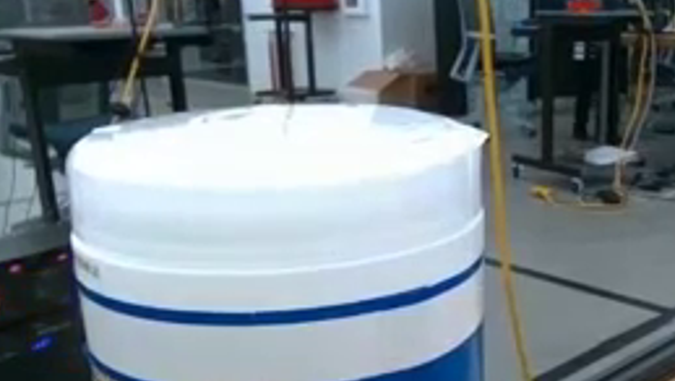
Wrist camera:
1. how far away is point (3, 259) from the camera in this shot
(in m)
Roughly 2.164 m.
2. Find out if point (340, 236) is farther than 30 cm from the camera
No
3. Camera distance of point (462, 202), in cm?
20.1 cm.
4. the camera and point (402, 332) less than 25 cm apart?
Yes
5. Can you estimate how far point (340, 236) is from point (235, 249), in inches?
About 0.9 in, straight-line.
